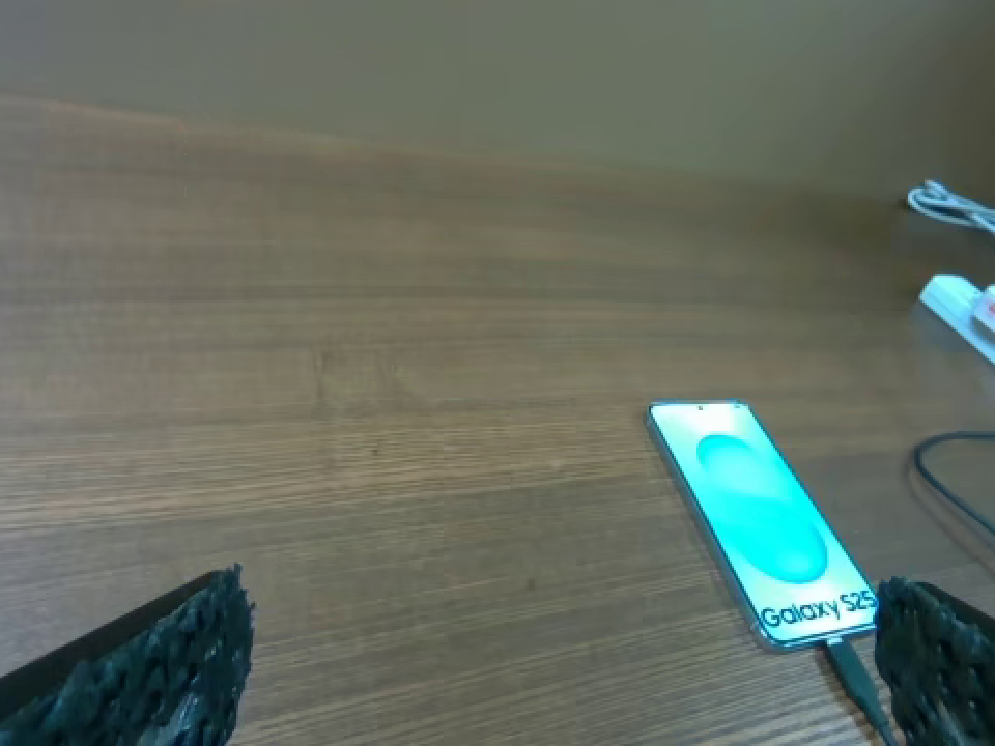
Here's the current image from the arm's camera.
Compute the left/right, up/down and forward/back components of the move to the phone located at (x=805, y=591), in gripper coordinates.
Right by 10.4 cm / down by 15.0 cm / forward by 16.0 cm.

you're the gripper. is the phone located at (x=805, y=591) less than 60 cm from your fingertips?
Yep.

